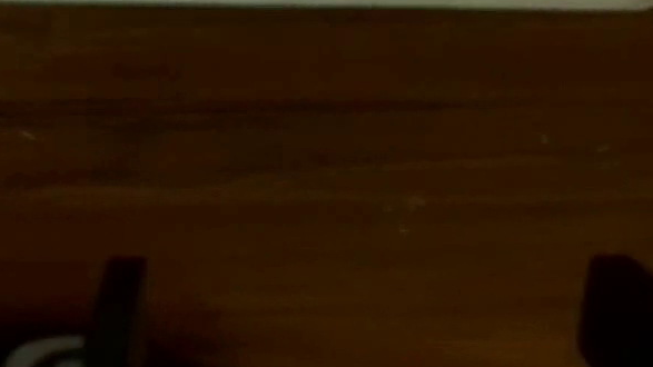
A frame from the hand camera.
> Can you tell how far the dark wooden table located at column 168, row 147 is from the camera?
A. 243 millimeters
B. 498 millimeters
A
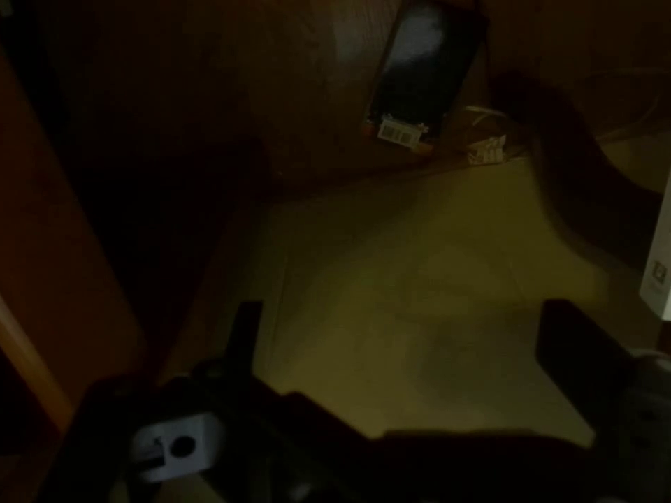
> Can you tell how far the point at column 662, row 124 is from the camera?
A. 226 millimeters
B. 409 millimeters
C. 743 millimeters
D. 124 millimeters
C
